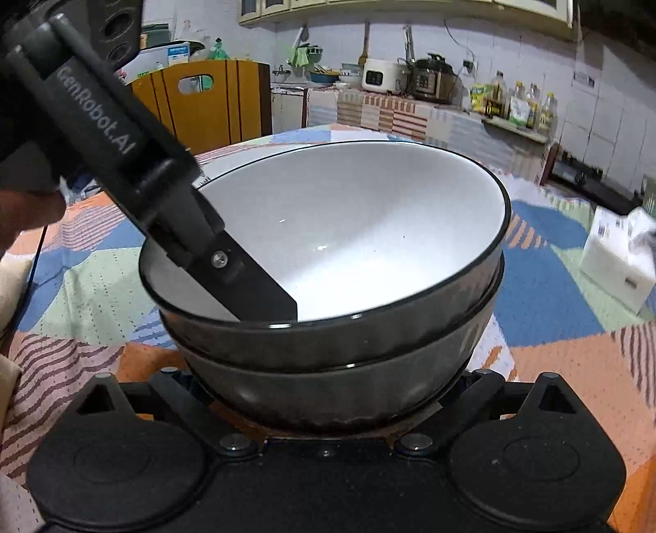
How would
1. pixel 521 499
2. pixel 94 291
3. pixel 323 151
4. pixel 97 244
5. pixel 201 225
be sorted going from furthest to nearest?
pixel 97 244, pixel 94 291, pixel 323 151, pixel 201 225, pixel 521 499

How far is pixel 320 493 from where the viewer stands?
45mm

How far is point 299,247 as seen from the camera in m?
0.147

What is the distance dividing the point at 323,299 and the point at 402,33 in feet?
6.533

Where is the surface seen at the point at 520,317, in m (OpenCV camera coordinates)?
(0.149, 0.024, 0.198)

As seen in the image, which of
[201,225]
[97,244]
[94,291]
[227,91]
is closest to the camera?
[201,225]

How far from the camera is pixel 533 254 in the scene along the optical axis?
266mm

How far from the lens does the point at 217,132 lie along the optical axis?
0.692 meters

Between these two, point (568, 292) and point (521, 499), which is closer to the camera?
point (521, 499)

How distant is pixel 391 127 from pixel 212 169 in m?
1.176

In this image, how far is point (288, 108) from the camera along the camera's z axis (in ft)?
5.623

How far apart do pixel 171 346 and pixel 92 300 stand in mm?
103

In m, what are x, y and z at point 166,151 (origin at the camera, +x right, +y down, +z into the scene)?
(-0.039, -0.033, 0.063)

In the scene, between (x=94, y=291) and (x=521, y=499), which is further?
(x=94, y=291)

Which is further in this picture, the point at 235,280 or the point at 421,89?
the point at 421,89

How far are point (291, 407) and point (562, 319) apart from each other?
0.236m

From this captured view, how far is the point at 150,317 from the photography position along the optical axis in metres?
0.195

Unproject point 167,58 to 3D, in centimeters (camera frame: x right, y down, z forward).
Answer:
(-70.0, -101.1, 94.0)

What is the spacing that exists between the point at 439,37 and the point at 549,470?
1948mm

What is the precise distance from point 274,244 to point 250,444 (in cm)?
10.3

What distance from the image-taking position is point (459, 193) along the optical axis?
0.350ft

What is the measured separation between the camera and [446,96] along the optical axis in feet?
4.275

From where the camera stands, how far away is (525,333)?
185 mm
